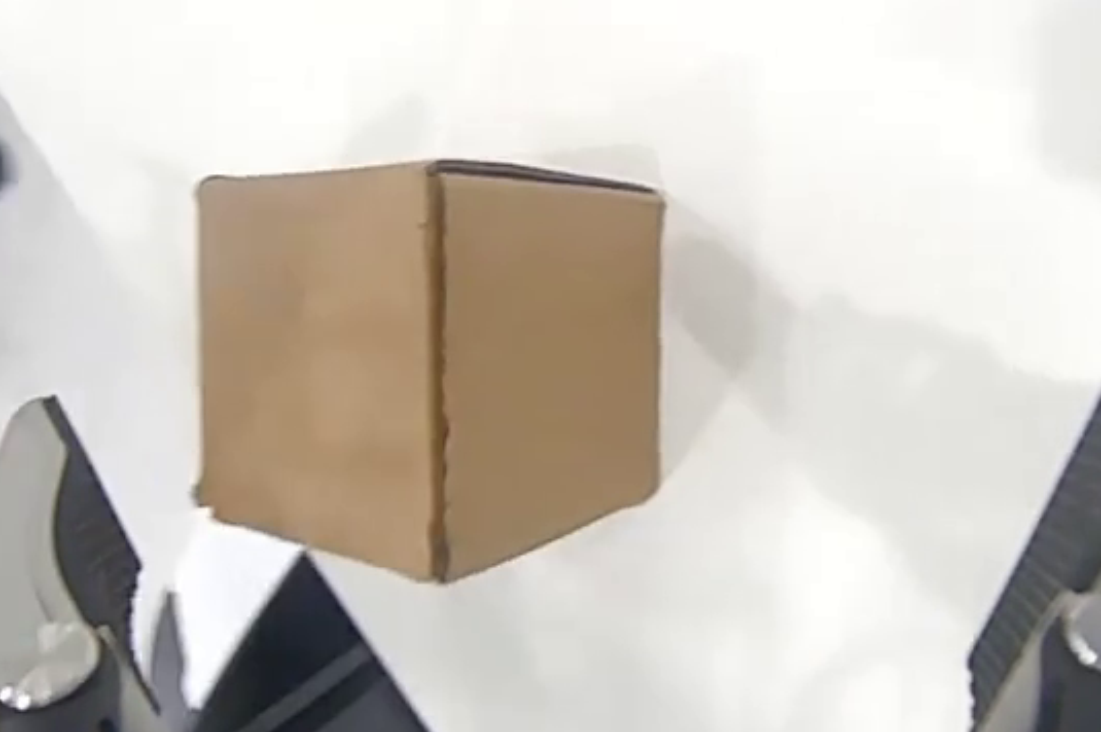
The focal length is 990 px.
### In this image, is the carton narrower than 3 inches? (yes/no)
No

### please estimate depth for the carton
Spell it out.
Seven inches

